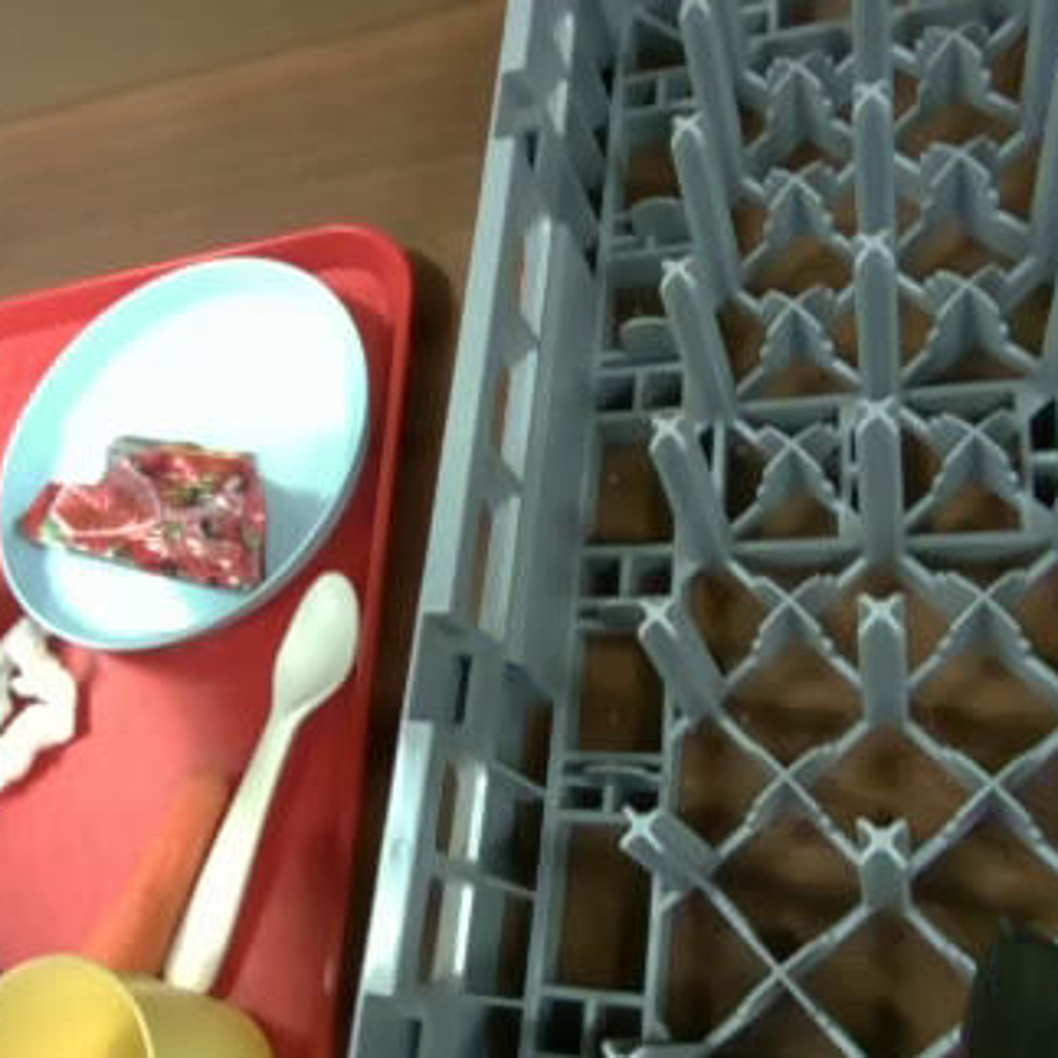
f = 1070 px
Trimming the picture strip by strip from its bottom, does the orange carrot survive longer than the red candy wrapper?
no
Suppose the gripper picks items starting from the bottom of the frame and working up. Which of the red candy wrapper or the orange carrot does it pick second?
the red candy wrapper
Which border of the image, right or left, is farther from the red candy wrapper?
right
